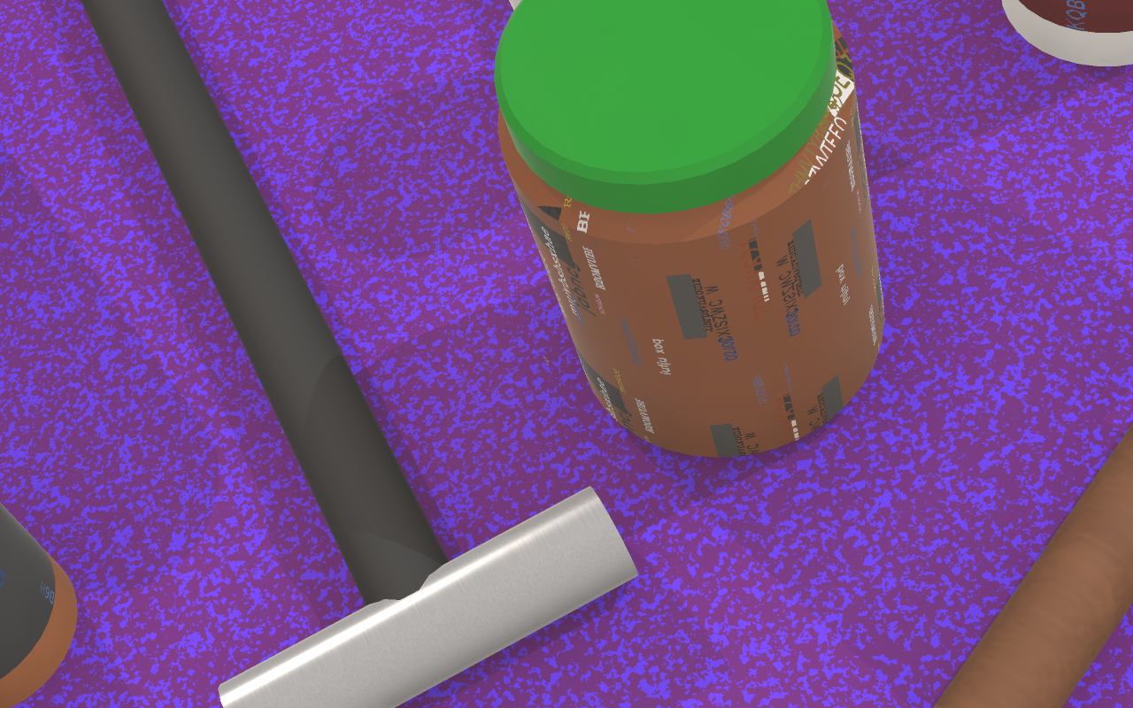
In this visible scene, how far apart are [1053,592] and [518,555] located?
0.134 meters

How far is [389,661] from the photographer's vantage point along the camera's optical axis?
19.44 inches

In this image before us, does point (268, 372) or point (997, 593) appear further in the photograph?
point (268, 372)

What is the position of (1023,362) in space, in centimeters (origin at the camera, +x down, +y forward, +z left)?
(0.2, 52.9, -12.5)

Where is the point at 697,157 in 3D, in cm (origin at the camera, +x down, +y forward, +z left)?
(-4.4, 42.9, -2.9)

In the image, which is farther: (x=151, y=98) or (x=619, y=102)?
(x=151, y=98)

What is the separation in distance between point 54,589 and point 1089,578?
277 millimetres

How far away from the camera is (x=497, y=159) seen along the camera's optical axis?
607 millimetres

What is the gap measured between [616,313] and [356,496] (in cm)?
9.5

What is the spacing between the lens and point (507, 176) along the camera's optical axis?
0.603m

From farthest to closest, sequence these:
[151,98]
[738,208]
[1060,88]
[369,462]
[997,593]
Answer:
[151,98] > [1060,88] > [369,462] > [997,593] > [738,208]

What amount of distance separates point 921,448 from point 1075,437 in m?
0.041

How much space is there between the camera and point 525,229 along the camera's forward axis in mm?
590

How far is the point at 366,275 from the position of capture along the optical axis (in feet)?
1.947

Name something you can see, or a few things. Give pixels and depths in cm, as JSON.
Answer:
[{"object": "jar", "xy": [697, 210], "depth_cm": 44.1}]

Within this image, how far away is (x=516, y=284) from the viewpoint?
0.580 m

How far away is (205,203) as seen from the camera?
589 mm

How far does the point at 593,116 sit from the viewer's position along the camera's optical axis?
442 millimetres
